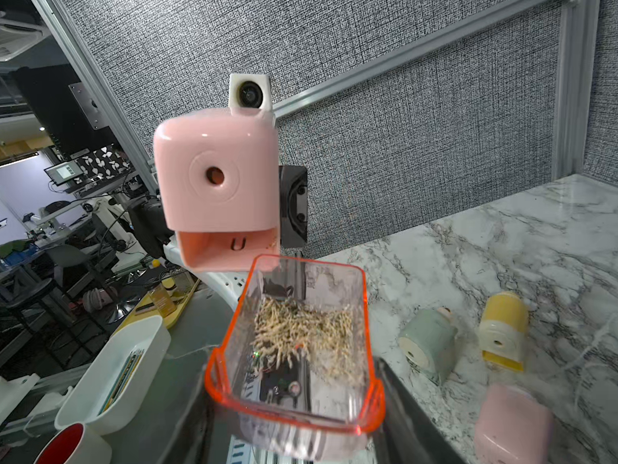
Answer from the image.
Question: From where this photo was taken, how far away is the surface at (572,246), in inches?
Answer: It's 21.0 in away.

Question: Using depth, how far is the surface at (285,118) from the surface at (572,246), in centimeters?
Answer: I get 64.6 cm.

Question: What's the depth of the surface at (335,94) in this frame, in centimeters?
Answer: Depth: 65.4 cm.

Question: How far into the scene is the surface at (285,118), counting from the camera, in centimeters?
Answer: The camera is 67.4 cm from the surface at (285,118).

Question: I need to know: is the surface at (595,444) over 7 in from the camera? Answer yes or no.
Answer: Yes

